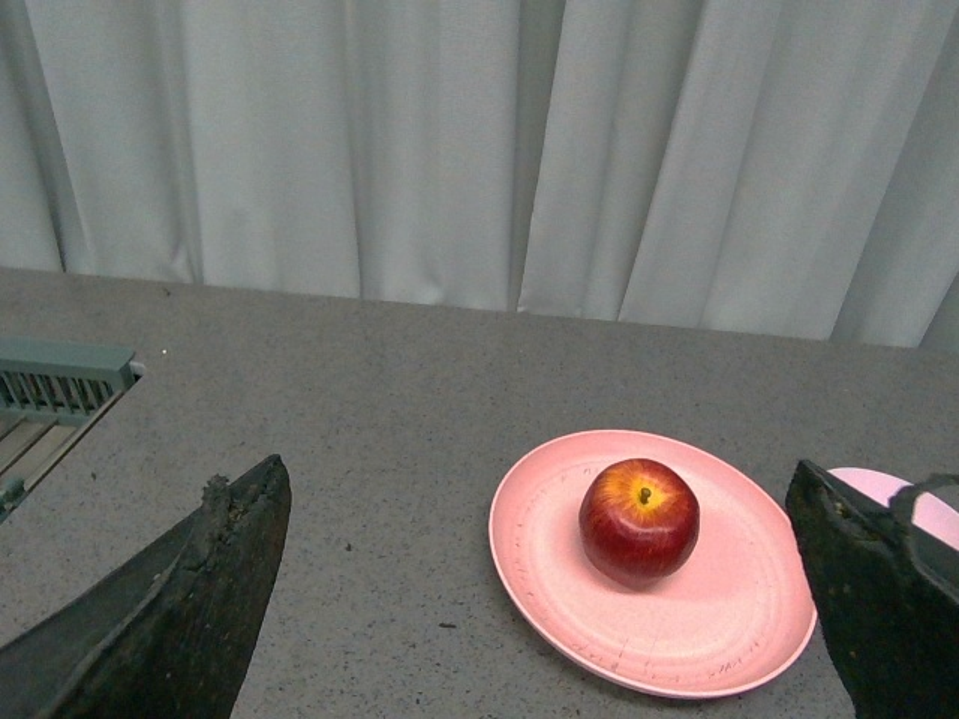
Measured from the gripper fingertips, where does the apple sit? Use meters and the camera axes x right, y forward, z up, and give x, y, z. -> (0.092, 0.282, -0.072)
